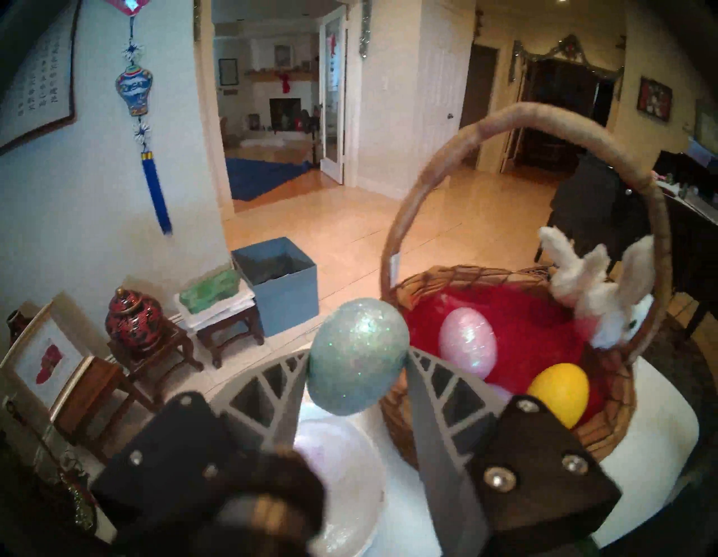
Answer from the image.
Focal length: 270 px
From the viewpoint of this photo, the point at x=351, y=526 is 6.4 inches away.
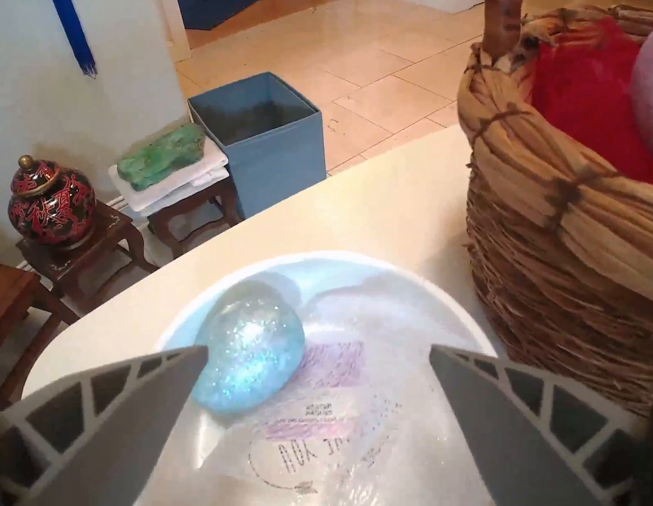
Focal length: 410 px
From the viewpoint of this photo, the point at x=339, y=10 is 110.4 inches away.
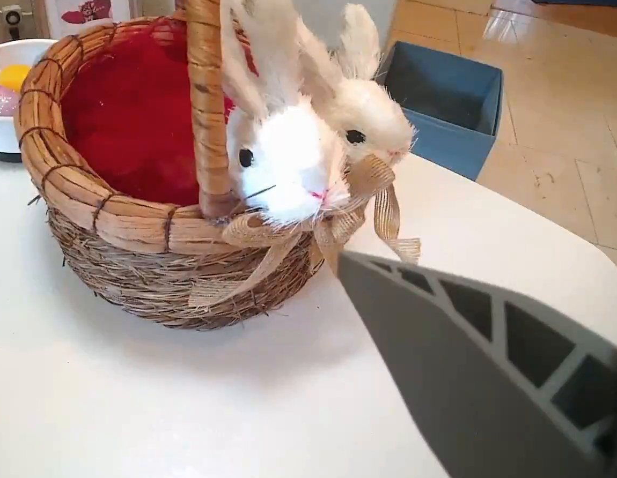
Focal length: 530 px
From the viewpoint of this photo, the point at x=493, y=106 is 57.7 inches away.
